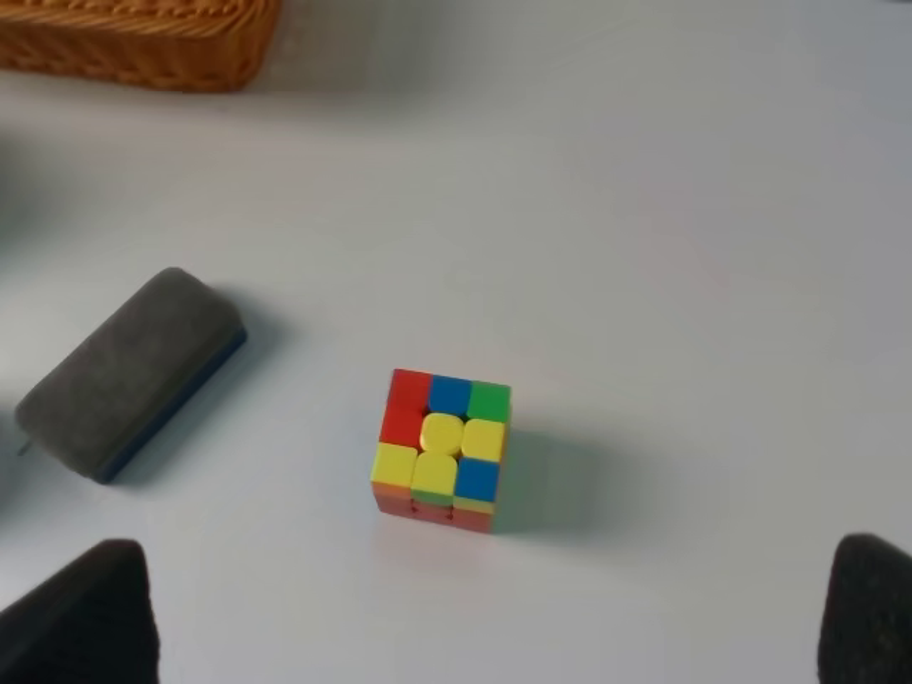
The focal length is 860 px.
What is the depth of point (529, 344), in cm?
46.4
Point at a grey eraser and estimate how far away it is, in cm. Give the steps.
Position in the image: (128, 372)
Edge pixels: (52, 455), (211, 290)
Span in the image = sqrt((211 - 52)**2 + (455 - 290)**2) = 229 px
Actual span ~ 11.0 cm
Depth = focal length * actual span / span in the image = 860 * 11.0 / 229 = 41.3 cm
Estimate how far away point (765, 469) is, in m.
0.435
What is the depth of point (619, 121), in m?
0.517
